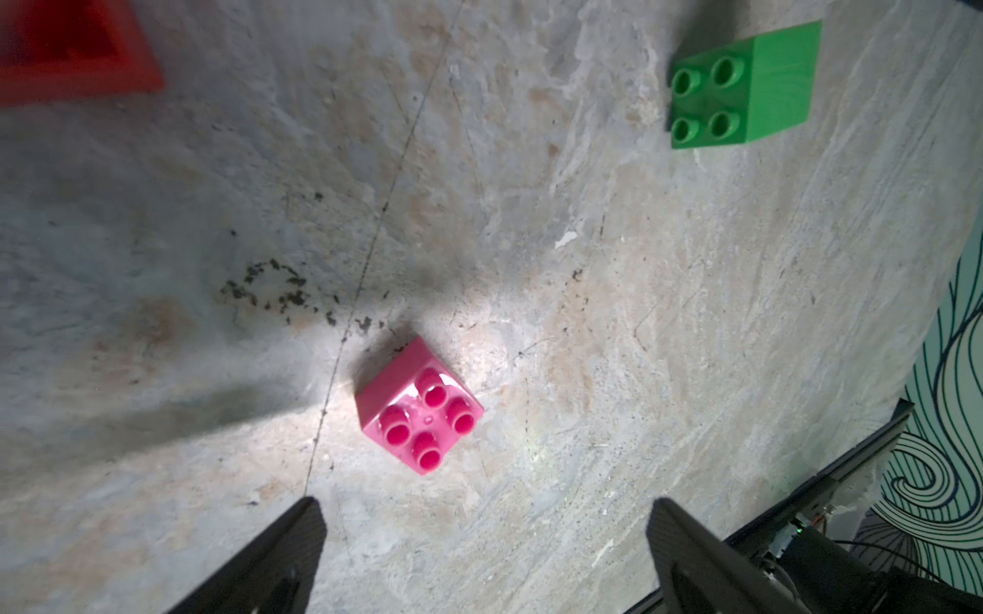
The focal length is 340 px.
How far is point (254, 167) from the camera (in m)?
0.094
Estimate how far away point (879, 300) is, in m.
0.313
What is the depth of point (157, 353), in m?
0.096
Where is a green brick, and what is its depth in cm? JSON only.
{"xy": [742, 88], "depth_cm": 12.4}
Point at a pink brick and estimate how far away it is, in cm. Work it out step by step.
Pixel: (418, 408)
Edges: (381, 373), (452, 446)
Size in the image = √((452 − 381)² + (446 − 373)²) = 102 px
Real size ≈ 3.6 cm
Distance = focal length × real size ÷ size in the image = 340 × 3.6 ÷ 102 = 12.0 cm
